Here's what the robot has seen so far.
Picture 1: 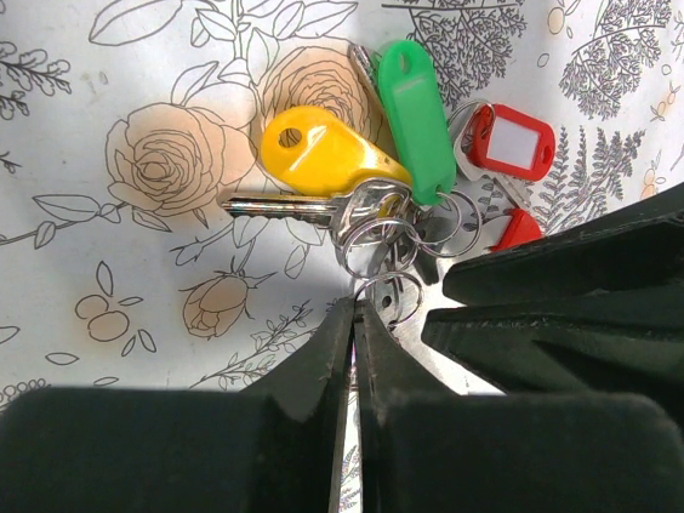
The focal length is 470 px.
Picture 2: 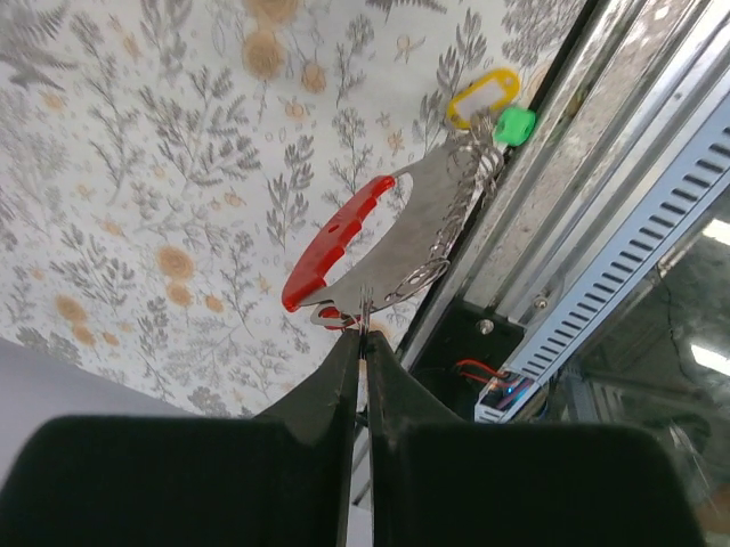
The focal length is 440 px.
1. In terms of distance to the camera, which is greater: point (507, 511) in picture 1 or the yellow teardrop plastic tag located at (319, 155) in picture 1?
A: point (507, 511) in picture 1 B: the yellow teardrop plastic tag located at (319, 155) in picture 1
B
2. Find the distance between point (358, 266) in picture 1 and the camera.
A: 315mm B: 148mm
B
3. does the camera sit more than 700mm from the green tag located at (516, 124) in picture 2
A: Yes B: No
B
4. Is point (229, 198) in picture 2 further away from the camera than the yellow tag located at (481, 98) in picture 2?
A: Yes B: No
A
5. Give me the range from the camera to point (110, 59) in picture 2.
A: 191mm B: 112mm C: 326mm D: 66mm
C
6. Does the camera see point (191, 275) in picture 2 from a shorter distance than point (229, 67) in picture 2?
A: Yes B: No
B
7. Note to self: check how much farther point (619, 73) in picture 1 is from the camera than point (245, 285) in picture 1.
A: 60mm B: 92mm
A
